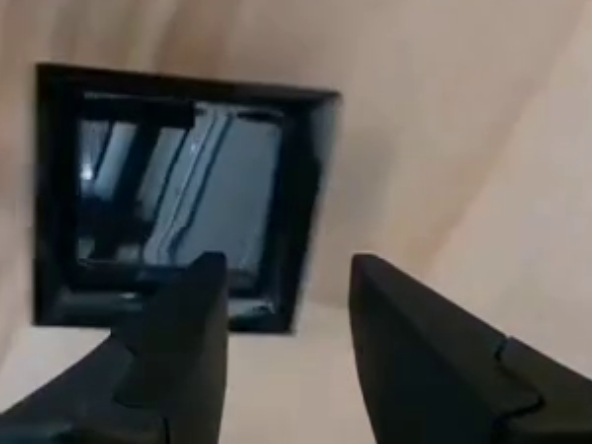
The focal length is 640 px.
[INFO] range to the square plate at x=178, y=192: 14.7 cm
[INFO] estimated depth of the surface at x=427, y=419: 7.9 cm
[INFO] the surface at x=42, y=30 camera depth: 13.1 cm
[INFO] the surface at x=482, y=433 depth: 6.6 cm
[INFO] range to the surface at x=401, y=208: 17.3 cm
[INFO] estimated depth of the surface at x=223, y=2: 13.8 cm
